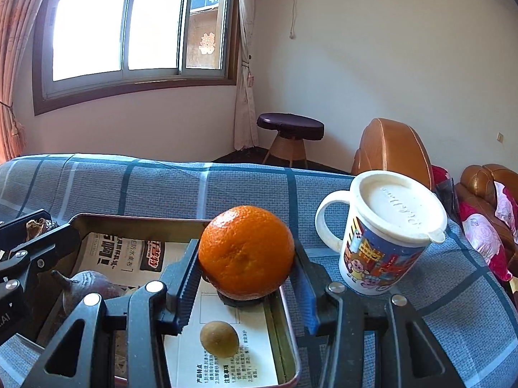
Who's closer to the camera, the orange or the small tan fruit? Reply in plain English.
The orange is closer.

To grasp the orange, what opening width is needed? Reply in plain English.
1.7 inches wide.

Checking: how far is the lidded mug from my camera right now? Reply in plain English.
About 5.4 inches from the camera.

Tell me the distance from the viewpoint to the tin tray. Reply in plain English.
The tin tray sits about 4.2 inches away.

